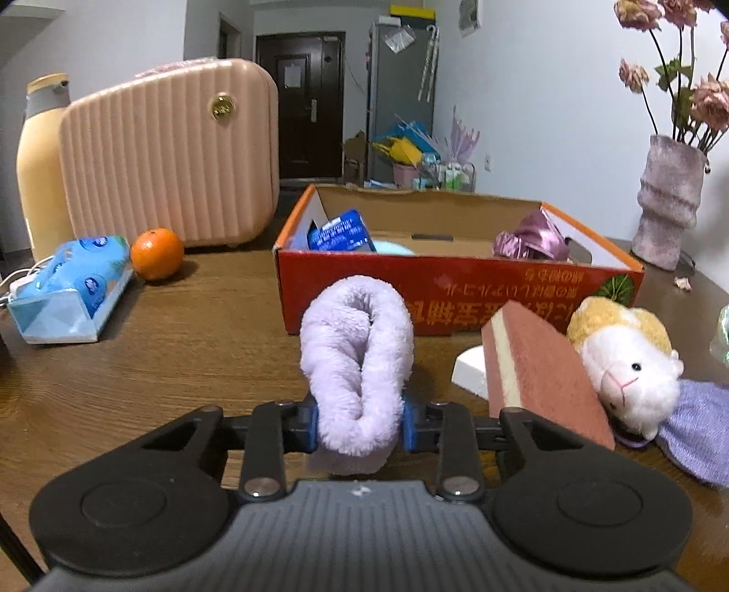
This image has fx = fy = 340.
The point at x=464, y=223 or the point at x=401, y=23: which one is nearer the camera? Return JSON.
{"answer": "point at x=464, y=223"}
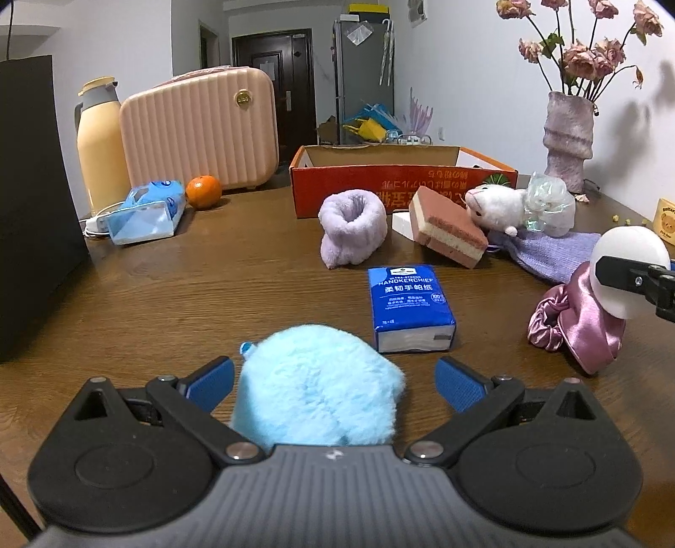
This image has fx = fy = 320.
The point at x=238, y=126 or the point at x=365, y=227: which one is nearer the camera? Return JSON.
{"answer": "point at x=365, y=227"}
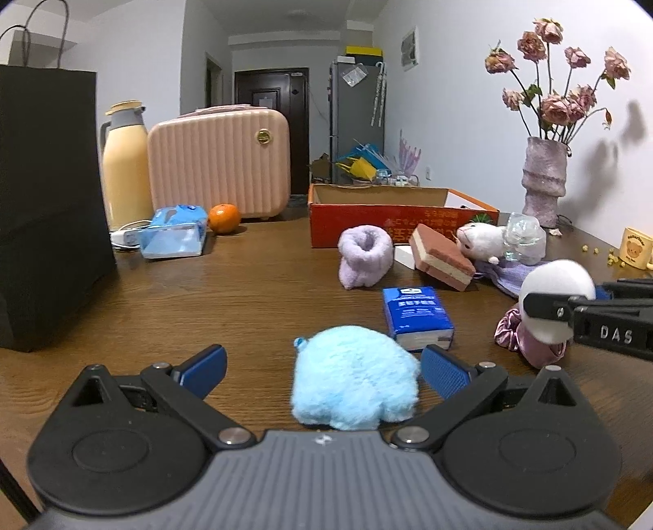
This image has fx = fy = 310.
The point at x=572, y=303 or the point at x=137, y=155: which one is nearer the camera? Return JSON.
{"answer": "point at x=572, y=303"}
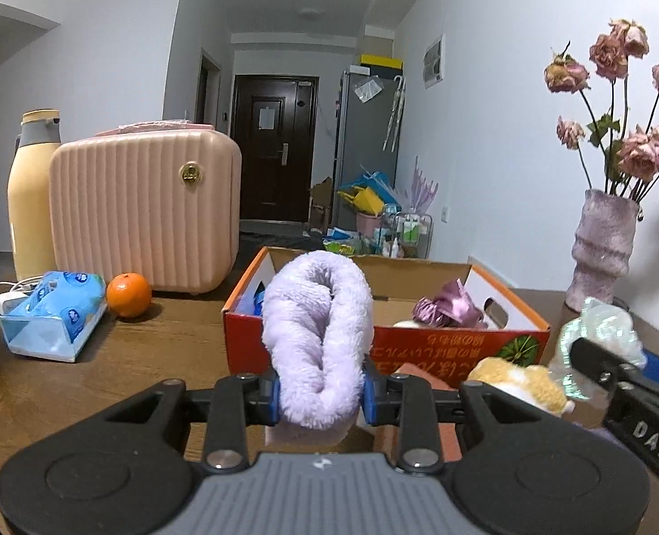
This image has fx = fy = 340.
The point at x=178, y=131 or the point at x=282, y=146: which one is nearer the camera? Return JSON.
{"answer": "point at x=178, y=131"}
